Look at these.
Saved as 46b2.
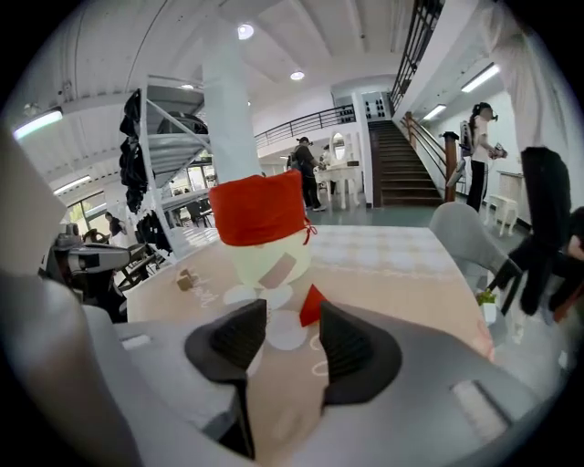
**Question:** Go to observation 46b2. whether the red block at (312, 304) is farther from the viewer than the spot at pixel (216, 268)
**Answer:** no

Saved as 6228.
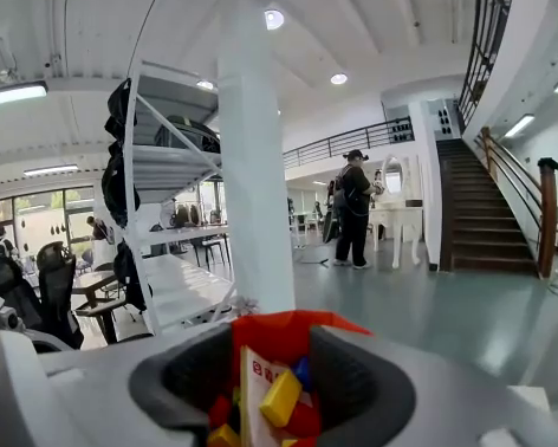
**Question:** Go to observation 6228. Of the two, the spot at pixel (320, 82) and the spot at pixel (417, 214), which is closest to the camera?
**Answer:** spot at pixel (417, 214)

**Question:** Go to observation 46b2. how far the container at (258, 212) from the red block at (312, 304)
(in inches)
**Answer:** 6.0

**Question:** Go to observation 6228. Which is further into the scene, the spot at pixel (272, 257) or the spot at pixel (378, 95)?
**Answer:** spot at pixel (378, 95)

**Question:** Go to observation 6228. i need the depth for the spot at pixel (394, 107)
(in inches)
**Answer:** 171.2

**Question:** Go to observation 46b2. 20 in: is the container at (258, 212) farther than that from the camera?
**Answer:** no

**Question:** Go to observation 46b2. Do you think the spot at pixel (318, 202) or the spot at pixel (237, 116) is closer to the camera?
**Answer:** spot at pixel (237, 116)

